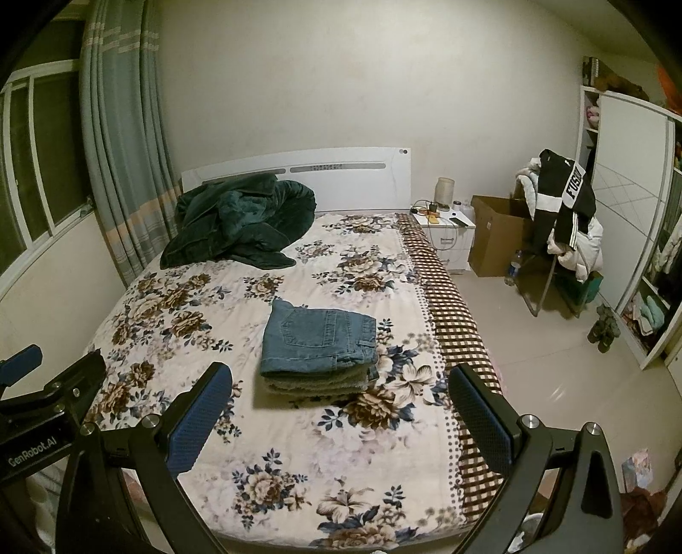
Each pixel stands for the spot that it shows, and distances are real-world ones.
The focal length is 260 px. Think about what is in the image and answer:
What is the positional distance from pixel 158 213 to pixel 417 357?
2.539m

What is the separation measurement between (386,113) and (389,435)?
2450 mm

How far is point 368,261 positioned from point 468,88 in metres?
2.064

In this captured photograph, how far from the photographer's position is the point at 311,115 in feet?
6.655

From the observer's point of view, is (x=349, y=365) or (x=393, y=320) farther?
(x=393, y=320)

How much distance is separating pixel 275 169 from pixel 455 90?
193.8cm

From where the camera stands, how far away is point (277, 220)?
6.465 ft

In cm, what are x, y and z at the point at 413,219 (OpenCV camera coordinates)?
(63.7, -62.4, 220.9)

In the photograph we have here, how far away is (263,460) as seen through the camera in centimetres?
74.2

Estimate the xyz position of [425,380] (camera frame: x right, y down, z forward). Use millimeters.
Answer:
(326, 353, 947)

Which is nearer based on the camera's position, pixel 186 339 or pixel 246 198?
pixel 186 339

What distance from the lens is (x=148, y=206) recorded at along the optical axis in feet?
6.182

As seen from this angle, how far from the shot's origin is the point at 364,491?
0.659 meters

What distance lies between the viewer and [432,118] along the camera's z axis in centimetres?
199.5

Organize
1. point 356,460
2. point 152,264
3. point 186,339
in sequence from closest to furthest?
point 356,460 < point 186,339 < point 152,264

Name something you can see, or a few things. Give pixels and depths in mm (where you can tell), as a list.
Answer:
- cardboard box [498, 238]: 2145 mm
- black-and-white jacket [562, 200]
- white nightstand [451, 238]: 2246 mm

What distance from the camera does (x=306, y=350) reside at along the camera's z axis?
32.62 inches

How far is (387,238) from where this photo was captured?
6.252ft
